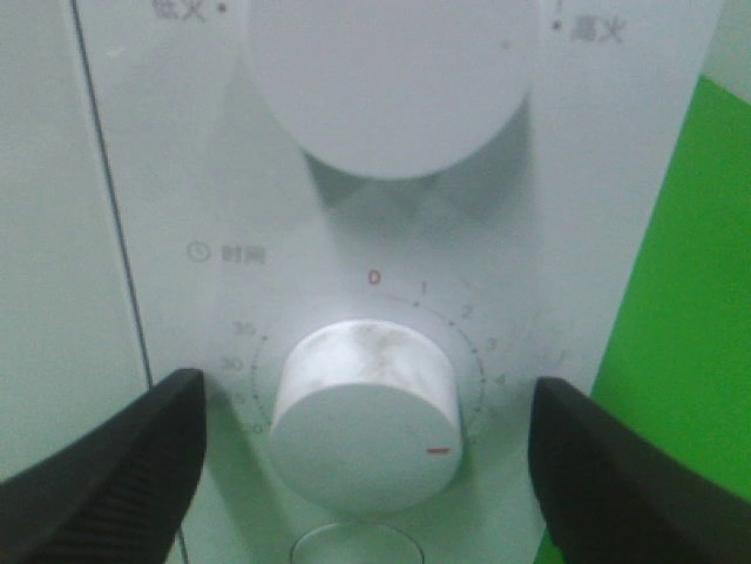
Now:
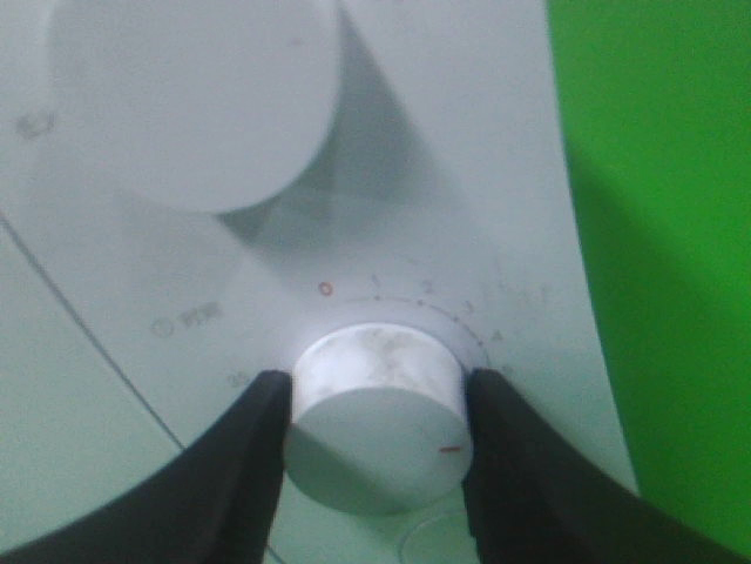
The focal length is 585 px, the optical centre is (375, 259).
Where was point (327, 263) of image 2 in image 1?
[389, 255]
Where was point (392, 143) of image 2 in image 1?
[507, 171]
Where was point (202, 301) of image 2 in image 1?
[251, 242]
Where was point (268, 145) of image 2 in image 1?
[427, 129]
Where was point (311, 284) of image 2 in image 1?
[363, 268]
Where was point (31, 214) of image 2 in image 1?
[127, 88]
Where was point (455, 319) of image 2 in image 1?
[474, 350]
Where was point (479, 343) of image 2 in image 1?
[482, 380]
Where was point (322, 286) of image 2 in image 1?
[372, 273]
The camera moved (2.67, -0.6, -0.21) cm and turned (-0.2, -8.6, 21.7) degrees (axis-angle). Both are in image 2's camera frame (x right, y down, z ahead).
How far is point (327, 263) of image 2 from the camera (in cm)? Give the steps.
Same point in image 1: (389, 255)
Lens distortion: small
Without the rotation = (389, 255) rotated by (0.2, 8.6, -21.7) degrees = (473, 231)
Disparity in x = 473 - 327 = 146 px
Pixels from centre = 473 - 375 = 98 px
Depth = (focal length * move right - pixels from centre * move ahead) / disparity = (585 * 2.67 - 98 * (-0.21)) / 146 = (1561.95 - (-20.58)) / 146 = 1582.53 / 146 = 10.8 cm
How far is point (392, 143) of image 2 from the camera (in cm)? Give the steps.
Same point in image 1: (507, 171)
Lens distortion: small
Without the rotation = (507, 171) rotated by (0.2, 8.6, -21.7) degrees = (556, 104)
Disparity in x = 556 - 392 = 164 px
Pixels from centre = 556 - 375 = 181 px
Depth = (focal length * move right - pixels from centre * move ahead) / disparity = (585 * 2.67 - 181 * (-0.21)) / 164 = (1561.95 - (-38.01)) / 164 = 1599.96 / 164 = 9.8 cm
